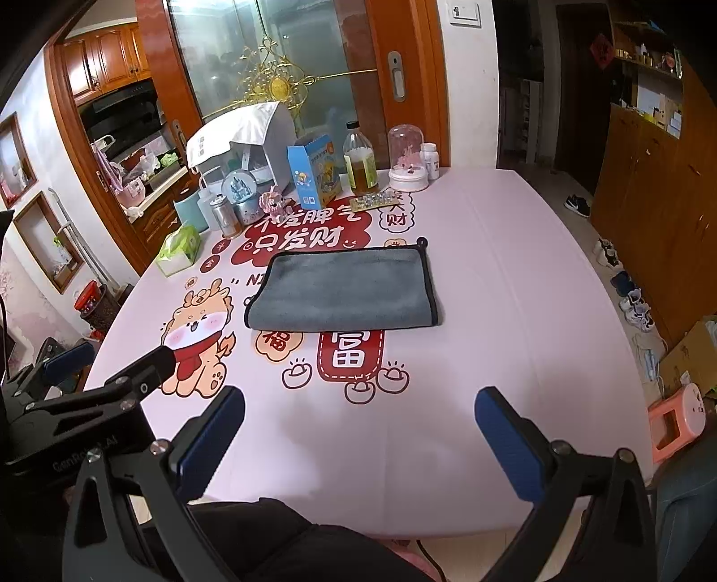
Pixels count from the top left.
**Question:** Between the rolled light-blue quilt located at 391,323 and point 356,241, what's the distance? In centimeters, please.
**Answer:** No rolled light-blue quilt in view.

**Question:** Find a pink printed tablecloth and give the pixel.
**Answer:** 516,287

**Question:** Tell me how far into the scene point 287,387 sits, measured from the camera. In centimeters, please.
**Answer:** 36.1

